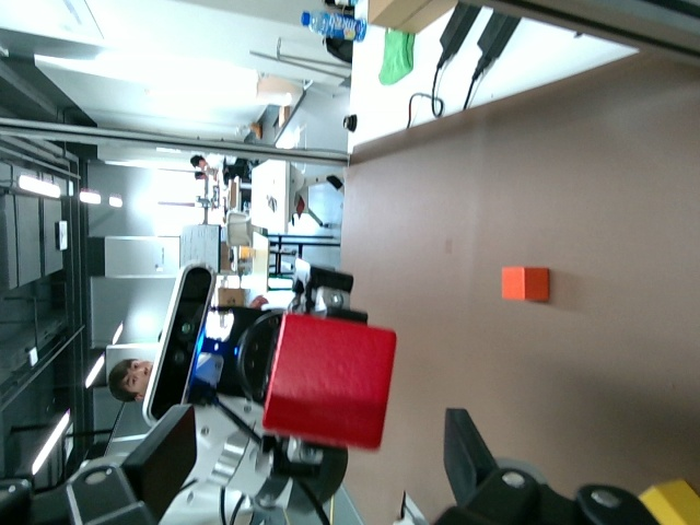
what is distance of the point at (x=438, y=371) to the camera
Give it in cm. 92.7
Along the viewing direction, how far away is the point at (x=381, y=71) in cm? 120.5
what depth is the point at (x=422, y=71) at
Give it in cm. 100.7
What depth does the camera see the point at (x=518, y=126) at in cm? 70.2
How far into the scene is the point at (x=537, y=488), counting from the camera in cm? 10.2
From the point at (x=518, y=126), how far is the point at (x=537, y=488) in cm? 70.4
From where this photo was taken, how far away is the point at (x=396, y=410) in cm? 111.4
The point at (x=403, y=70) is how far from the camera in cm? 108.1
